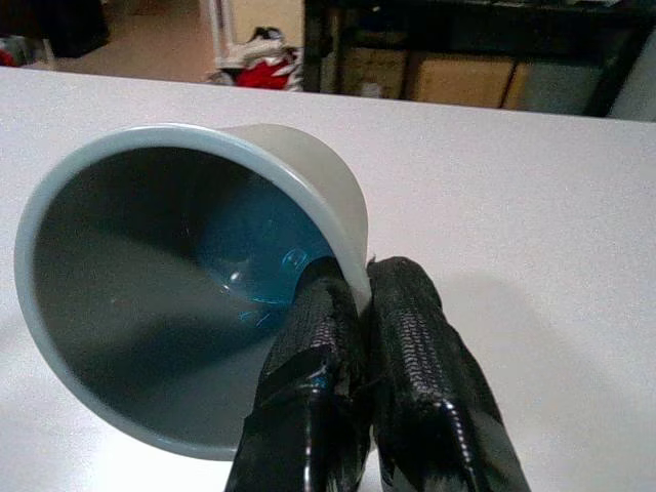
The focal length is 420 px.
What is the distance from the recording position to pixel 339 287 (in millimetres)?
76

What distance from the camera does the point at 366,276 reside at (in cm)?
8.1

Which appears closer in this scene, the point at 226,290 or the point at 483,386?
the point at 483,386

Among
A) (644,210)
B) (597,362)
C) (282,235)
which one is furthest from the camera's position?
(644,210)

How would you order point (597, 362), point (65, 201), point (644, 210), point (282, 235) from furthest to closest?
point (644, 210) > point (597, 362) > point (282, 235) > point (65, 201)

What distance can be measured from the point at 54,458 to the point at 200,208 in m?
0.14

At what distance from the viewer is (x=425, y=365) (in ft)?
0.20

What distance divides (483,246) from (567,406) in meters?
0.14

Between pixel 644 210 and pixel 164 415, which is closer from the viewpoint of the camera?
pixel 164 415

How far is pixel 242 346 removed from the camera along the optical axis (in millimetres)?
141

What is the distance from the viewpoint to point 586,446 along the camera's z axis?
0.21 m

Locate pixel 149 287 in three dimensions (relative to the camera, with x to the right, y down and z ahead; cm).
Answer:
(-5.5, 1.5, 13.0)

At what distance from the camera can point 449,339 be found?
0.213ft

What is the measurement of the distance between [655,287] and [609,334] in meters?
0.07

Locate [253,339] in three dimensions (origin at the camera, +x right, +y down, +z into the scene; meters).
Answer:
(-0.025, 0.035, 0.146)

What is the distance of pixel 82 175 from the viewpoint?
82 millimetres

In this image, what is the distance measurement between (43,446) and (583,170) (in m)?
0.51

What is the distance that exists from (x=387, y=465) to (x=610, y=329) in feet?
0.90

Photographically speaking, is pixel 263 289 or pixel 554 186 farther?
pixel 554 186

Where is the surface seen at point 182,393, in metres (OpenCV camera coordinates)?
(-0.037, 0.039, 0.107)

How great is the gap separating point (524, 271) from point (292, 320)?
285 mm

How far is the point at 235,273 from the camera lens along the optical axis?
0.15 meters

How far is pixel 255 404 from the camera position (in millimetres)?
64
